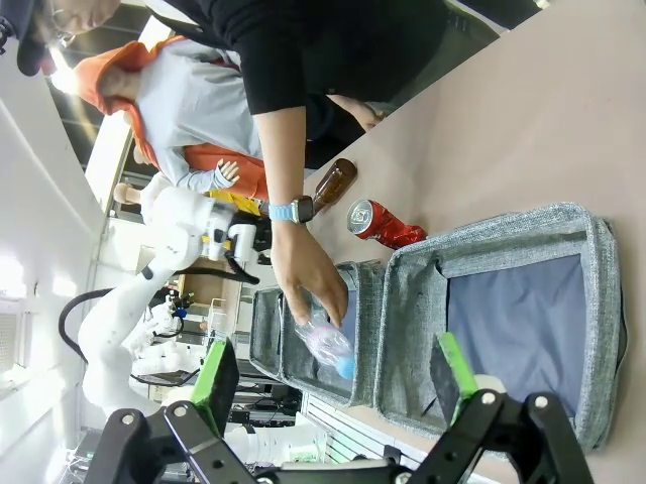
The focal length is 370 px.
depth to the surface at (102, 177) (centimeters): 451
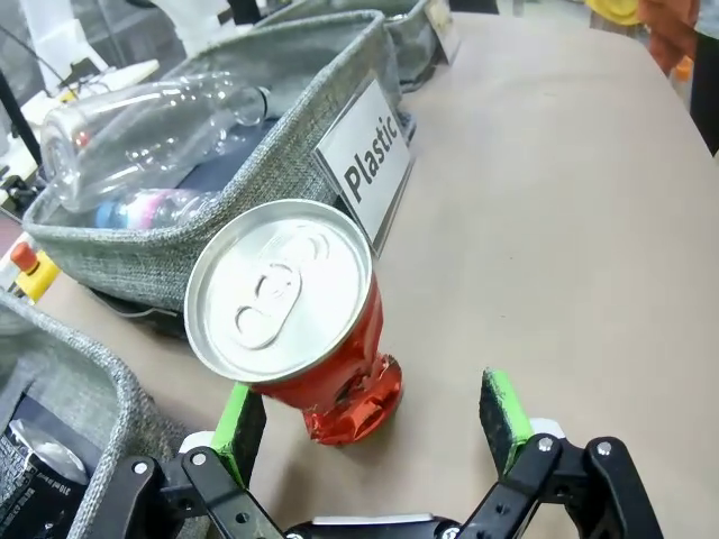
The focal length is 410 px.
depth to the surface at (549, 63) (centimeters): 45
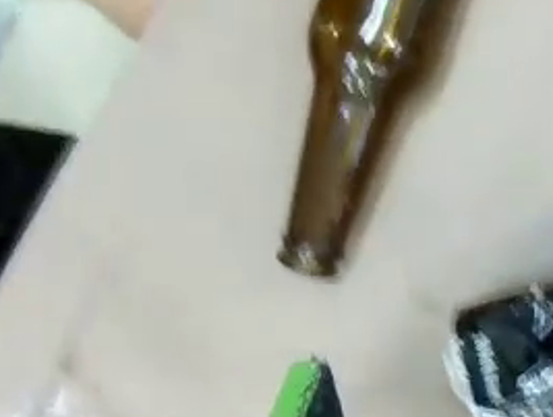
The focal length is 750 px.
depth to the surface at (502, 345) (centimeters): 23
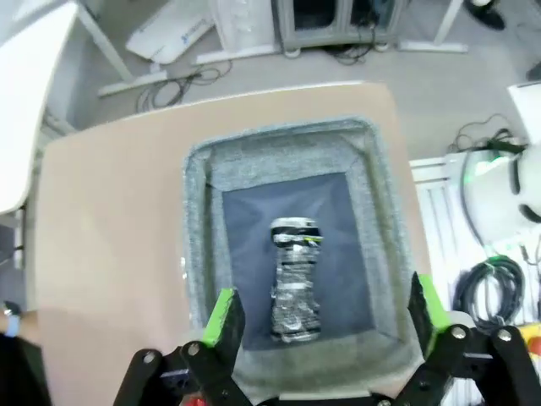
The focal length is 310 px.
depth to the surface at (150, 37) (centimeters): 154
